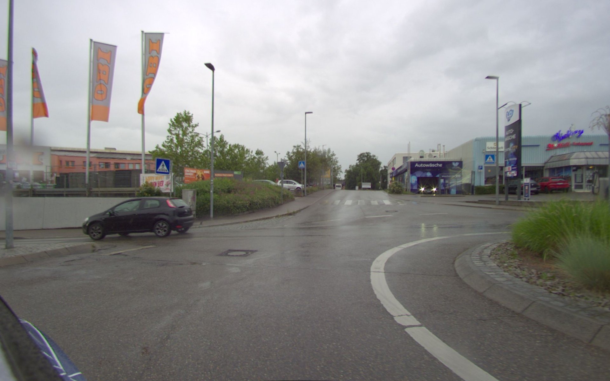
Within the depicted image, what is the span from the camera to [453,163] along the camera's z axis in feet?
132

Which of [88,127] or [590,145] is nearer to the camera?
[88,127]

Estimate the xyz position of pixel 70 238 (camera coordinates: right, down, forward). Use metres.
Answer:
(-10.15, 2.11, 14.01)

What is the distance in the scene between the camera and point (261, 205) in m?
19.3

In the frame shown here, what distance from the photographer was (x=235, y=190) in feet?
69.3

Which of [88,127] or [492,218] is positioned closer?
[492,218]

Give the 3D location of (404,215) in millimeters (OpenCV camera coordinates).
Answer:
(5556, 1345, 16839)

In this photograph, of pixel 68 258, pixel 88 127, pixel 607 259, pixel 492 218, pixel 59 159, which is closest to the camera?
pixel 607 259

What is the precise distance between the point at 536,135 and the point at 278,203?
30645 millimetres

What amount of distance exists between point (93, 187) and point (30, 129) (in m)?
5.54

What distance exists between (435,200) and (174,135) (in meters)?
31.1

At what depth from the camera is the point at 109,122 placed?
1813 cm

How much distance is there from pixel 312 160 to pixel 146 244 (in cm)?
2546

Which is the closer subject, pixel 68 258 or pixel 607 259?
pixel 607 259

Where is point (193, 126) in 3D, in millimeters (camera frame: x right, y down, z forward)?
(-13831, -7934, 41240)

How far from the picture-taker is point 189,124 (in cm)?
3971

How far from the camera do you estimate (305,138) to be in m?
31.3

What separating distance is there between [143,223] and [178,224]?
50.7 inches

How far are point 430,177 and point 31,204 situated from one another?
39564 millimetres

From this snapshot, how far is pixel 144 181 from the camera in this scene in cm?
1693

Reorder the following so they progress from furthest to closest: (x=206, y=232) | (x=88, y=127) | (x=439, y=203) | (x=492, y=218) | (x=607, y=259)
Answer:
(x=439, y=203) → (x=88, y=127) → (x=492, y=218) → (x=206, y=232) → (x=607, y=259)

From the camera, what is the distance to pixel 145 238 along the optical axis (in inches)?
452

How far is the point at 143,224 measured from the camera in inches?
445
